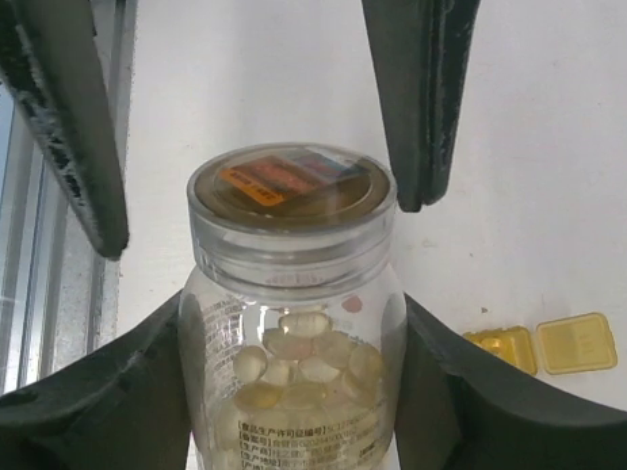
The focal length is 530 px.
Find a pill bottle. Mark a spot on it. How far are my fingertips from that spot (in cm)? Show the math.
Where the fingertips would meet: pixel (294, 302), depth ~ 14.9 cm
Pill bottle: pixel (293, 309), depth ~ 9.5 cm
Ahead = object depth - fingertip depth = 9.5 - 14.9 = -5.4 cm
Right of the fingertips ~ 0.0 cm
Down from the fingertips ~ -0.5 cm
Distance = sqrt(ahead**2 + right**2 + down**2) = sqrt((-5.4)**2 + 0.0**2 + (-0.5)**2) = 5.4 cm
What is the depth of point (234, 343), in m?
0.098
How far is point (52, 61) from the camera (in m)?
0.090
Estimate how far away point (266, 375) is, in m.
0.098
